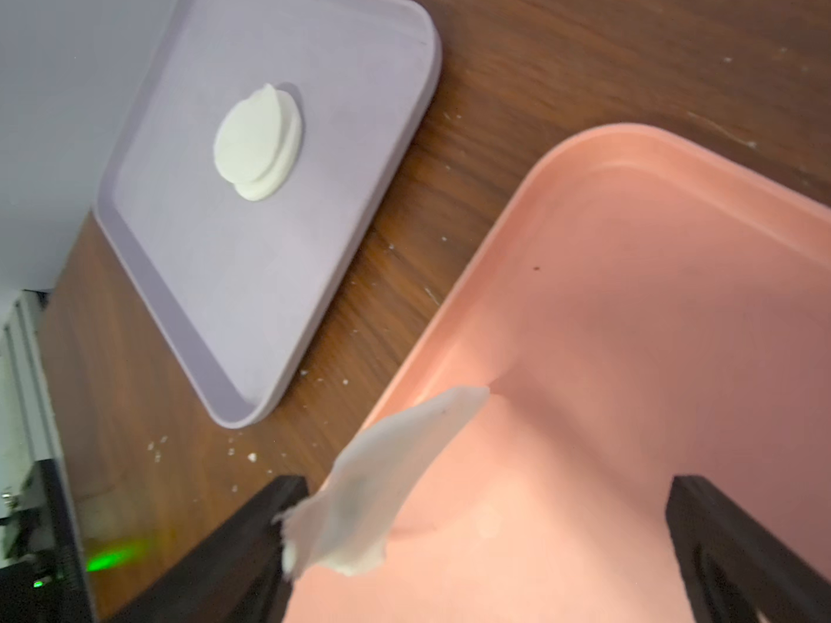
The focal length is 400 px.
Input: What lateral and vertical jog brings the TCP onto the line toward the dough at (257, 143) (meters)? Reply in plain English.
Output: Jog 0.14 meters left and 0.05 meters up.
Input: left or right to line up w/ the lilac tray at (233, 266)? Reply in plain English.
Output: Left, judging by the image.
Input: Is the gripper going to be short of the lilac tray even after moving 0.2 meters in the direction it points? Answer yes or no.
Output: No.
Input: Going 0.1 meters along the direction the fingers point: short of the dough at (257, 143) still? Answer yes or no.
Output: Yes.
